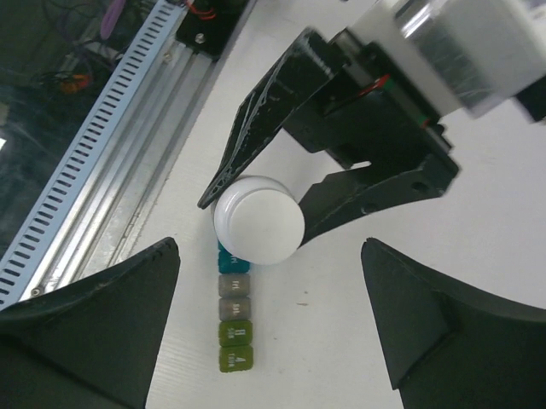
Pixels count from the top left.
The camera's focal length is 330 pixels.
the white bottle at pixel [257, 215] real width: 4.9 cm
the white bottle at pixel [257, 215] depth estimate: 16.5 cm
